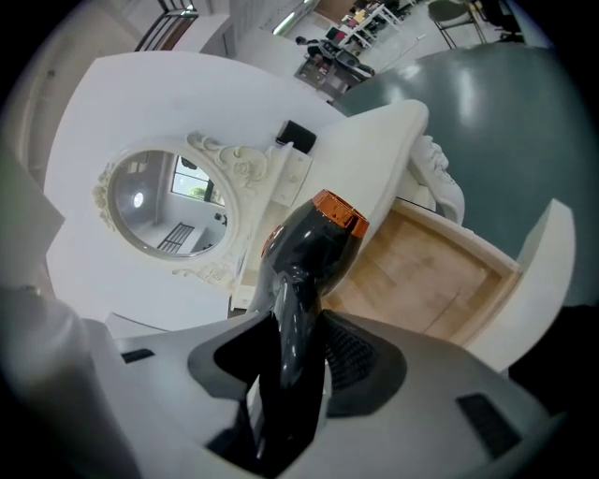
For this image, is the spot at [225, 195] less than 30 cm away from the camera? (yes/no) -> No
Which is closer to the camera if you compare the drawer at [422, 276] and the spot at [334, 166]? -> The drawer at [422, 276] sits closer.
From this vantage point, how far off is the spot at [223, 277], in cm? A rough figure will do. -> Its depth is about 65 cm.
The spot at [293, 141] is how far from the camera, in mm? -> Around 421 mm.
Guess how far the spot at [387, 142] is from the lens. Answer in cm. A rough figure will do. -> Somewhere near 17 cm.
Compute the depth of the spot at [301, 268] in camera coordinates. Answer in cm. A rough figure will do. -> Depth: 10 cm.
